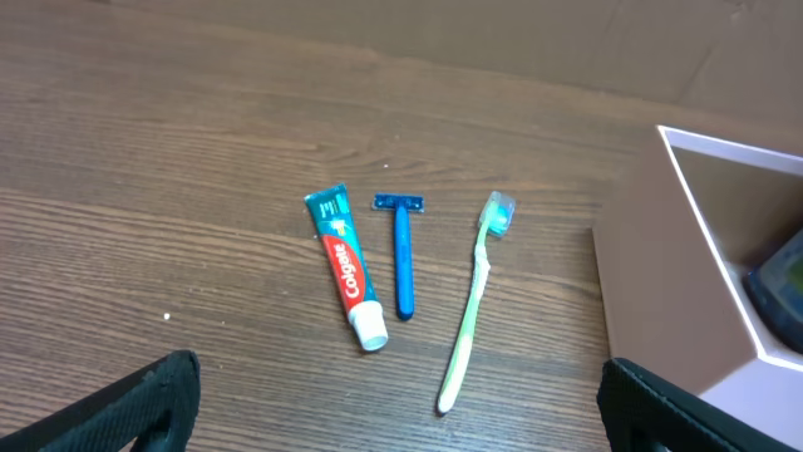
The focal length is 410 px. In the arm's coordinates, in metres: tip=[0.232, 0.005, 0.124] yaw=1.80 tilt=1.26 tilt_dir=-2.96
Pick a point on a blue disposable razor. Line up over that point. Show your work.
Blue disposable razor: pixel (403, 202)
Where the gripper would land: below the picture
Error right in the picture ≈ 0.021 m
Error up in the picture ≈ 0.209 m
Picture right, in the arm's axes = (cos(yaw), sin(yaw)) = (cos(1.80), sin(1.80)) = (-0.227, 0.974)
Picture up, in the arm's axes = (-sin(yaw), cos(yaw)) = (-0.974, -0.227)
Move = error right × picture right + error up × picture up = 0.021 × (-0.227, 0.974) + 0.209 × (-0.974, -0.227) = (-0.208, -0.027) m
New position = tip + move = (0.232, 0.005) + (-0.208, -0.027) = (0.024, -0.022) m
Distance to move = √((-0.208)² + (-0.027)²) = 0.210 m
Lined up before the move (within 0.02 m)? 0.210 ≥ 0.02, so no
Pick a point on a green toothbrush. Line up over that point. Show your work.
Green toothbrush: pixel (499, 206)
Where the gripper would land: below the picture
Error right in the picture ≈ 0.102 m
Error up in the picture ≈ 0.214 m
Picture right, in the arm's axes = (cos(yaw), sin(yaw)) = (cos(1.80), sin(1.80)) = (-0.227, 0.974)
Picture up, in the arm's axes = (-sin(yaw), cos(yaw)) = (-0.974, -0.227)
Move = error right × picture right + error up × picture up = 0.102 × (-0.227, 0.974) + 0.214 × (-0.974, -0.227) = (-0.232, 0.051) m
New position = tip + move = (0.232, 0.005) + (-0.232, 0.051) = (0.000, 0.056) m
Distance to move = √((-0.232)² + 0.051²) = 0.238 m
Lined up before the move (within 0.02 m)? 0.238 ≥ 0.02, so no
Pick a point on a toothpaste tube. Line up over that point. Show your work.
Toothpaste tube: pixel (328, 202)
Where the gripper would land: below the picture
Error right in the picture ≈ -0.038 m
Error up in the picture ≈ 0.197 m
Picture right, in the arm's axes = (cos(yaw), sin(yaw)) = (cos(1.80), sin(1.80)) = (-0.227, 0.974)
Picture up, in the arm's axes = (-sin(yaw), cos(yaw)) = (-0.974, -0.227)
Move = error right × picture right + error up × picture up = -0.038 × (-0.227, 0.974) + 0.197 × (-0.974, -0.227) = (-0.183, -0.082) m
New position = tip + move = (0.232, 0.005) + (-0.183, -0.082) = (0.049, -0.077) m
Distance to move = √((-0.183)² + (-0.082)²) = 0.201 m
Lined up before the move (within 0.02 m)? 0.201 ≥ 0.02, so no
